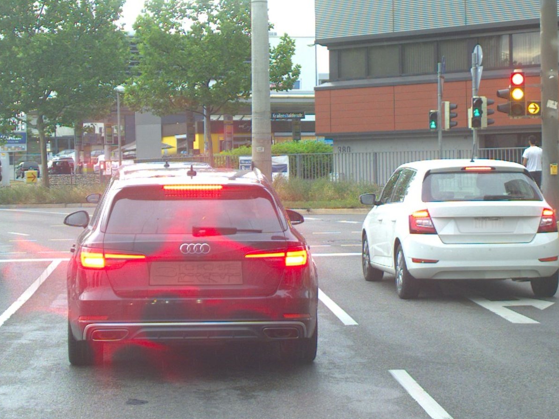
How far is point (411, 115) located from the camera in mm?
65372

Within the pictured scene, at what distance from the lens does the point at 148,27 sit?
52842 millimetres

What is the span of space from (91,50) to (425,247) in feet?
143

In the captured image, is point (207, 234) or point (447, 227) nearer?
point (207, 234)

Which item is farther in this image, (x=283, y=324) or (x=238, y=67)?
(x=238, y=67)

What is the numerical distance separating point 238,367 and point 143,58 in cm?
5362

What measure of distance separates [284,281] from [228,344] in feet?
1.83

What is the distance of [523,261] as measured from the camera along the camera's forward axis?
1621cm

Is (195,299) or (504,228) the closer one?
(195,299)

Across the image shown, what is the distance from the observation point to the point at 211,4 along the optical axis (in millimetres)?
52920

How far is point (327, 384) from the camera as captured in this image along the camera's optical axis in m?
10.6

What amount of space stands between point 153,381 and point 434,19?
55.0 m

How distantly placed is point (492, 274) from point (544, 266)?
52 centimetres

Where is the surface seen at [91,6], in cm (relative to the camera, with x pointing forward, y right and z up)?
(5964, -707, 755)

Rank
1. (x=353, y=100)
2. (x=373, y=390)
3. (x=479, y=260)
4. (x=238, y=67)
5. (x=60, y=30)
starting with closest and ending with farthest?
(x=373, y=390) → (x=479, y=260) → (x=238, y=67) → (x=60, y=30) → (x=353, y=100)

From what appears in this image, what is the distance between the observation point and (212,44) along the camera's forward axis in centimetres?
5114

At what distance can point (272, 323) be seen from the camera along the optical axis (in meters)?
10.6

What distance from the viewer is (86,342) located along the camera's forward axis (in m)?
10.6

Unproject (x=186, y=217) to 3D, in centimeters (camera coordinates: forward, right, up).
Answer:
(1069, -62, -6)

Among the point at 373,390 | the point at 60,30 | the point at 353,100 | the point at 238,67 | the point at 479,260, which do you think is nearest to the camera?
the point at 373,390

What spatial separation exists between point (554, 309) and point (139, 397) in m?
6.48

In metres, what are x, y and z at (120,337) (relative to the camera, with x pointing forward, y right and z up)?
(10.62, -1.06, -0.85)

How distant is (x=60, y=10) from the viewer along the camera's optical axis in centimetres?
6054
